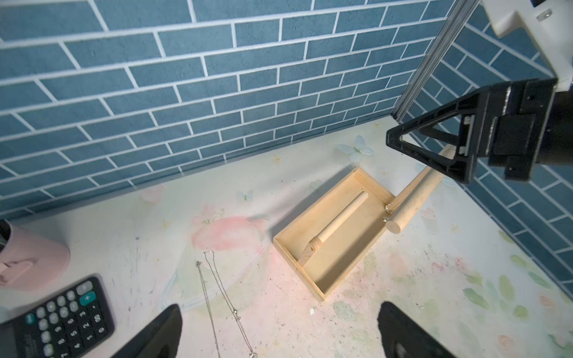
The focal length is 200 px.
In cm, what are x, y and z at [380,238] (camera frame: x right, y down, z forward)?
(24.2, 10.6, 48.2)

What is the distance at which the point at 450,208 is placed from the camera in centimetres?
54.0

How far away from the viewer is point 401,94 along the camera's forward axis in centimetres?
68.2

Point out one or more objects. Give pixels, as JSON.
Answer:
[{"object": "necklace", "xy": [236, 313]}]

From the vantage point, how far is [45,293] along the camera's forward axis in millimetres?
380

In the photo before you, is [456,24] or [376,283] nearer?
[376,283]

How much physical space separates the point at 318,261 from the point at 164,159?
0.421 meters

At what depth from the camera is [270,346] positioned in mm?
365

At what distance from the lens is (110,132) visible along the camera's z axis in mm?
373

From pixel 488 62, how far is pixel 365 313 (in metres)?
0.630

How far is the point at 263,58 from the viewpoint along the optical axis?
410 mm

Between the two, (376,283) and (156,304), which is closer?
(156,304)

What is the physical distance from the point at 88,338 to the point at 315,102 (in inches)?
26.34

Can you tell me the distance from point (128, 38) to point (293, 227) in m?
0.420

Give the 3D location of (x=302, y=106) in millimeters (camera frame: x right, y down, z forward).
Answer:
(62, -220, 554)

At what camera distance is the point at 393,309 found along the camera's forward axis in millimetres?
83

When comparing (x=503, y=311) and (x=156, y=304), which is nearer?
(x=156, y=304)

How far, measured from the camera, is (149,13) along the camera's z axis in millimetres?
281
